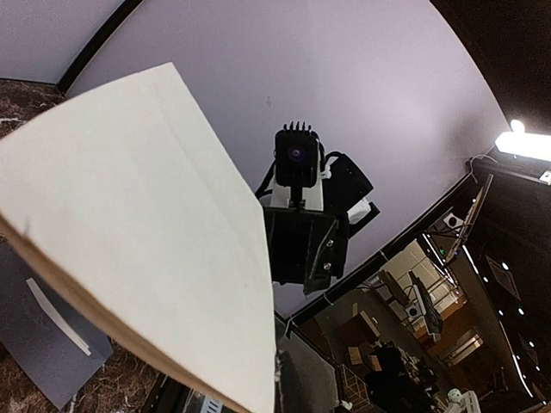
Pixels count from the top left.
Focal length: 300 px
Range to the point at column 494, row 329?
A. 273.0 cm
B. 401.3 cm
B
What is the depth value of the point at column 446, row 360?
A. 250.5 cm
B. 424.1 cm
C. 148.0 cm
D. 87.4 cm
B
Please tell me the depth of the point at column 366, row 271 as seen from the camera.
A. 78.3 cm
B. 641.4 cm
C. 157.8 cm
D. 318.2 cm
A
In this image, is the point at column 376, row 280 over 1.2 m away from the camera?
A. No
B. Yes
A
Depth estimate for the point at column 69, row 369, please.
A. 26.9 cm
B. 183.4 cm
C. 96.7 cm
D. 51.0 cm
A
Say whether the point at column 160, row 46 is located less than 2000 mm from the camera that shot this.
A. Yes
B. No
A
